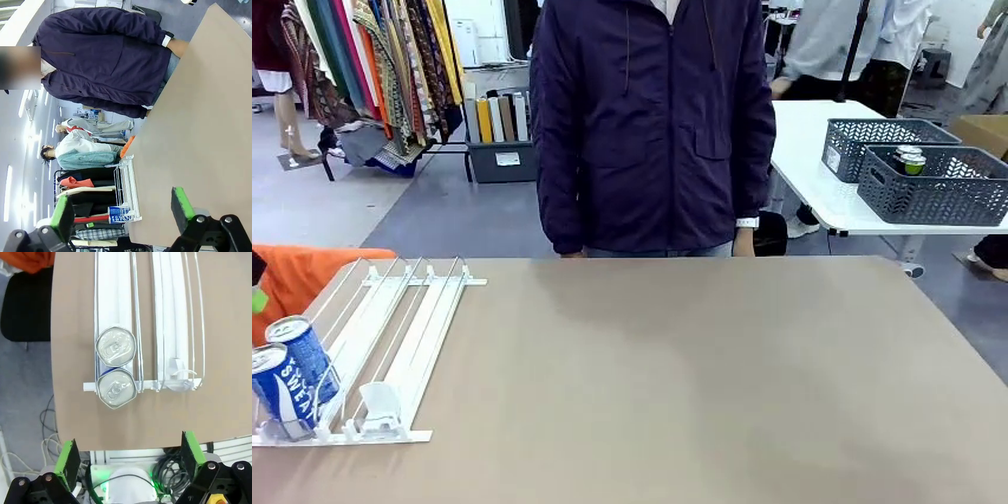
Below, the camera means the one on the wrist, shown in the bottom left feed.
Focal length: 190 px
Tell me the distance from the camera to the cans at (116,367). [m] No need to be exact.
around 0.25 metres
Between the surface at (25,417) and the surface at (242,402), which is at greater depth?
the surface at (25,417)
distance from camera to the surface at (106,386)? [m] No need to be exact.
around 0.24 metres
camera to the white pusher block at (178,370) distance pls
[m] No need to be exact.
around 0.33 metres
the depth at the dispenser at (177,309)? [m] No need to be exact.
around 0.37 metres
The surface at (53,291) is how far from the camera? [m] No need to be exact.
around 0.35 metres
